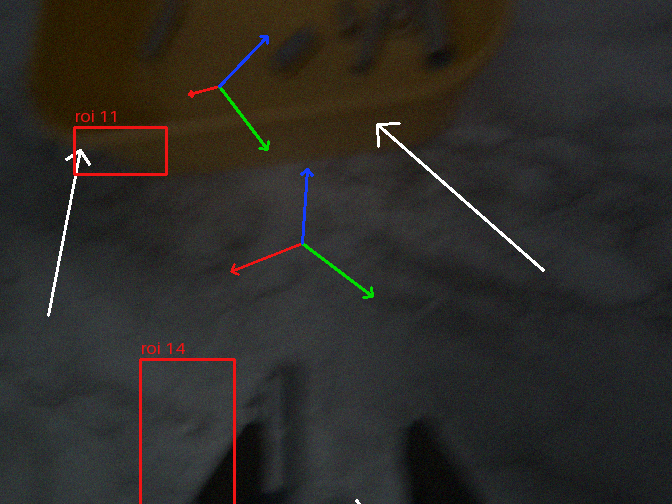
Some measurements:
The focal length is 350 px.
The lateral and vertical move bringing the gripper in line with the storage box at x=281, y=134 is 3 cm left and 6 cm up.
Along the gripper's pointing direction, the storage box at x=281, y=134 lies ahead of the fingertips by 11 cm.
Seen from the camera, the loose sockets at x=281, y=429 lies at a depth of 17 cm.
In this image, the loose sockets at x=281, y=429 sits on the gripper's left.
